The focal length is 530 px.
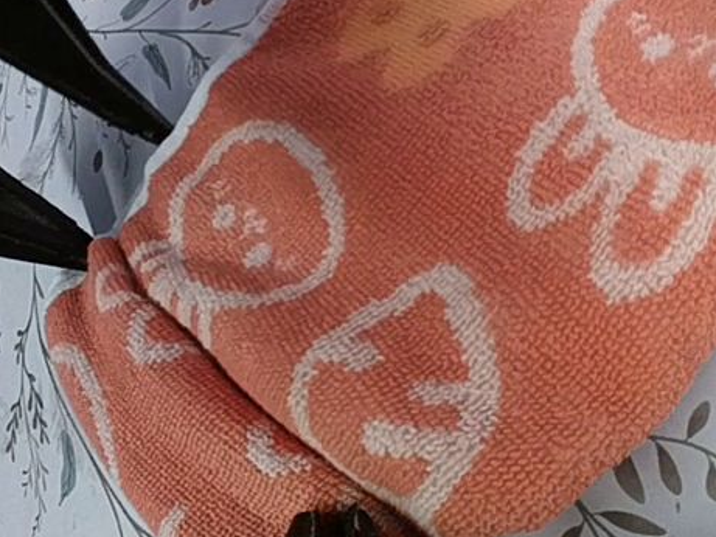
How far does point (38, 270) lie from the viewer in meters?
0.173

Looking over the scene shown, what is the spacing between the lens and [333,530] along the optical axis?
8.5cm

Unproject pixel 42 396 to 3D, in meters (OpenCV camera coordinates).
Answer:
(-0.111, 0.046, 0.160)

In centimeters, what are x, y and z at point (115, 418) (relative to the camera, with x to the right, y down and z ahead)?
(-5.5, 3.5, 10.9)

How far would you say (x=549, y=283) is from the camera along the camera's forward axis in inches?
3.13

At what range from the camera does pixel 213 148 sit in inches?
4.87

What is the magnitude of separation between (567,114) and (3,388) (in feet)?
0.692

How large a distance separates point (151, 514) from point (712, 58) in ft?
0.458

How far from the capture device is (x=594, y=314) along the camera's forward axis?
74 millimetres

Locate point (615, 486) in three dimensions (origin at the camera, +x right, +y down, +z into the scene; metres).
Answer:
(0.048, 0.040, 0.085)

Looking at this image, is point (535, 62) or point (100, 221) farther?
point (100, 221)

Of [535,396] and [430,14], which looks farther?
[430,14]

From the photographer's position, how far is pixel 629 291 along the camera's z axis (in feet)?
0.234

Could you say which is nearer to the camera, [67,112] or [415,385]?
[415,385]

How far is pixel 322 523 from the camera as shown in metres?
0.086

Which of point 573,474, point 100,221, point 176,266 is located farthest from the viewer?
point 100,221

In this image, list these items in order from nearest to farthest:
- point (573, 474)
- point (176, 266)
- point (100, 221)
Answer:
1. point (573, 474)
2. point (176, 266)
3. point (100, 221)

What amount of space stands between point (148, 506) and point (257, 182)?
3.01 inches

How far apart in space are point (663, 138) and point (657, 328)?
0.030 metres

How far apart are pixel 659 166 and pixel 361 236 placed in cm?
5.6

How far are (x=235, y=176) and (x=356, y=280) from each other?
42 mm

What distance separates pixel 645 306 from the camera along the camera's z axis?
2.74 inches

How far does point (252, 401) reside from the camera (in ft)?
0.333
